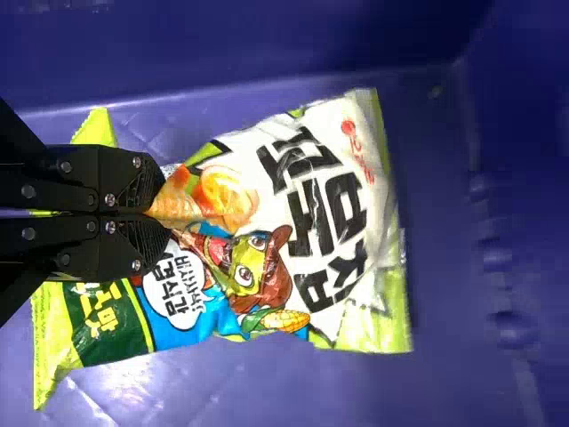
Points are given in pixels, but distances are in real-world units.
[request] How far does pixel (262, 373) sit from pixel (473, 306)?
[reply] 149 mm
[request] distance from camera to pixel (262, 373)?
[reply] 232 mm
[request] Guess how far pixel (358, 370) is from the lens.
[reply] 231 mm
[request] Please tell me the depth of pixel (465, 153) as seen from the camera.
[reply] 253 mm
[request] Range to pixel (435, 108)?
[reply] 262 mm
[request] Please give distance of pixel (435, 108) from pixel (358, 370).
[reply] 196 mm
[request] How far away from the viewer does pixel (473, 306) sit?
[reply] 236 mm
